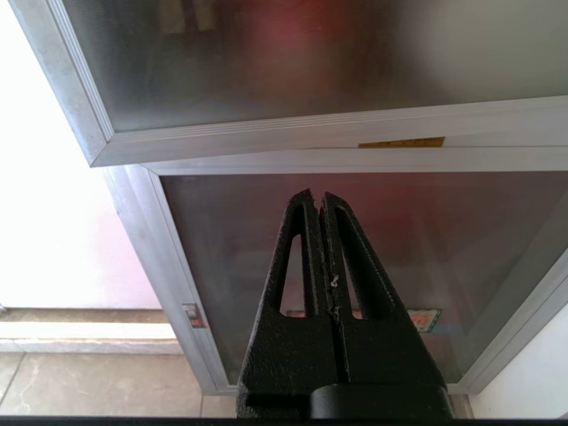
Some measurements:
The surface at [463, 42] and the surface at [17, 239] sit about 1.015 meters from each other.
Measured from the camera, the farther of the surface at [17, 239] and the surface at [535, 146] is the surface at [17, 239].
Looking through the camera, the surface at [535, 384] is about 0.742 meters away.
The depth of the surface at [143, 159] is 0.423 meters.
